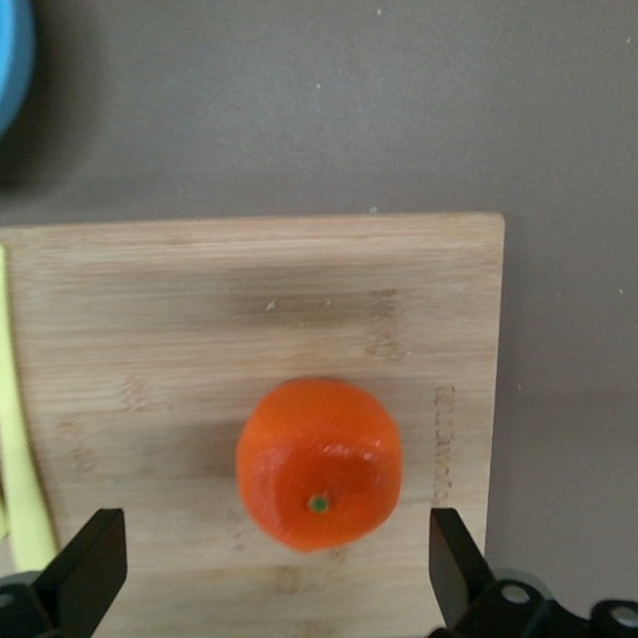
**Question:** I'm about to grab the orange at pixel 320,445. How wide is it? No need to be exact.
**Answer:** 0.07 metres

